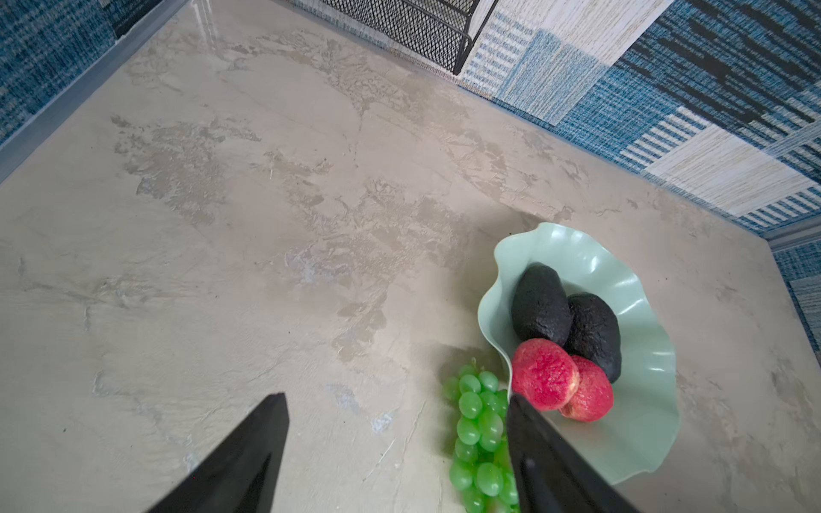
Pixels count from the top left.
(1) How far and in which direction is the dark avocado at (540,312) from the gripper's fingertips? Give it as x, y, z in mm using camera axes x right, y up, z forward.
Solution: (150, -11, 201)
